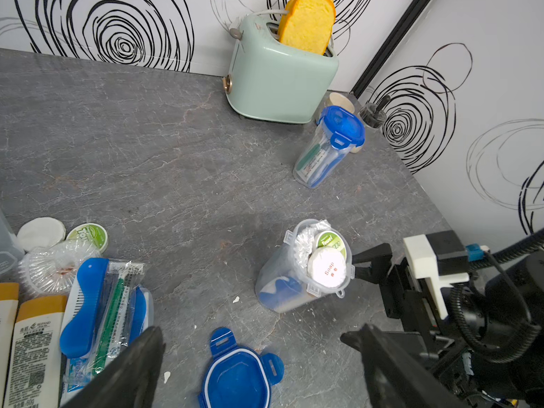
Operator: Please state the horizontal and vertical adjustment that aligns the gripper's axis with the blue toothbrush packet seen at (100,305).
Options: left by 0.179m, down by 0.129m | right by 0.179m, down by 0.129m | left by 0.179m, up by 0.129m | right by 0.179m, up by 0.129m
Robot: left by 0.179m, down by 0.129m
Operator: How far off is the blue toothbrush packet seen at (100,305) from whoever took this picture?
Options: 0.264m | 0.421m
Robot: 0.264m
